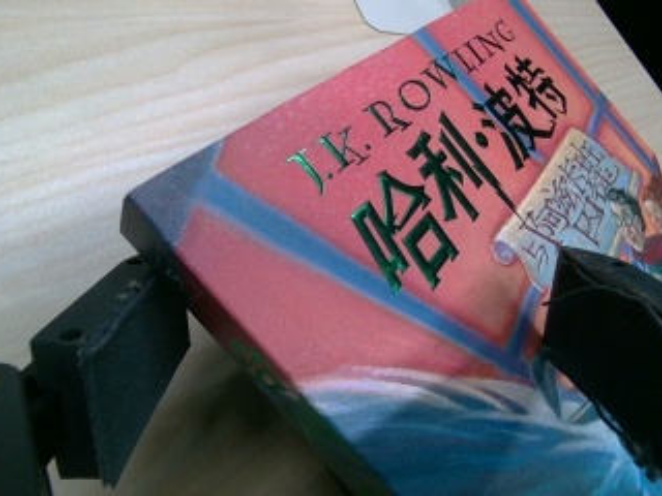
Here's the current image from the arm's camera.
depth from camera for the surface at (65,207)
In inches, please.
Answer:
Roughly 5.0 inches from the viewpoint.
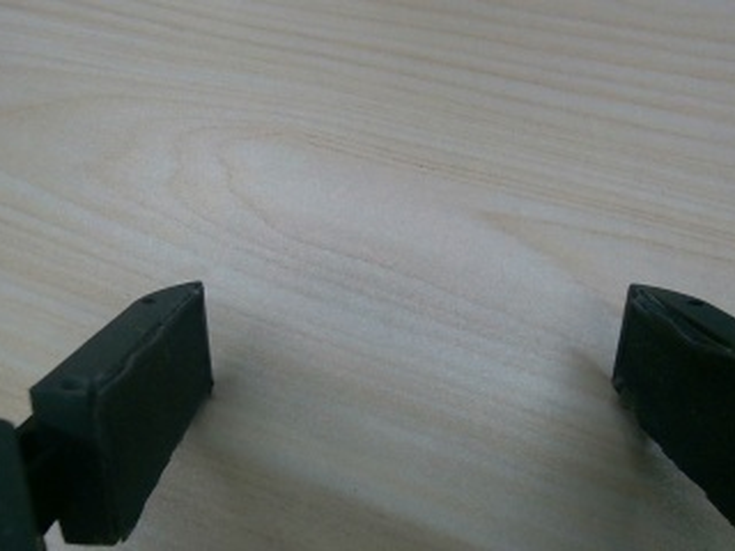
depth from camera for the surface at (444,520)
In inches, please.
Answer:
Roughly 3.5 inches from the viewpoint.
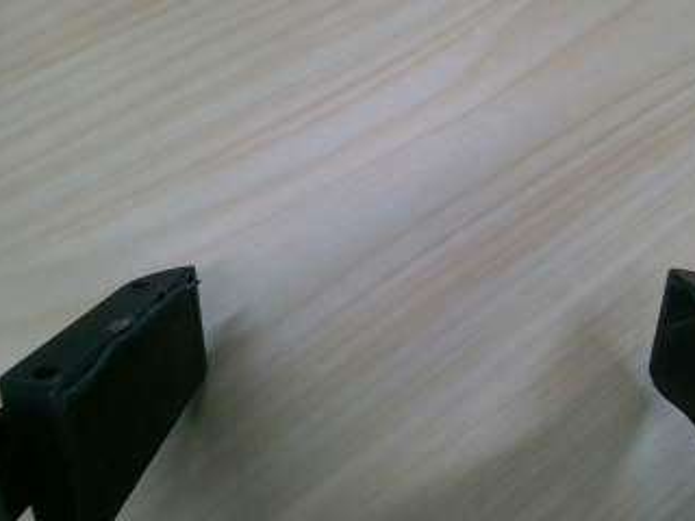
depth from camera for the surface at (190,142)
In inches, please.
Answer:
Roughly 4.7 inches from the viewpoint.
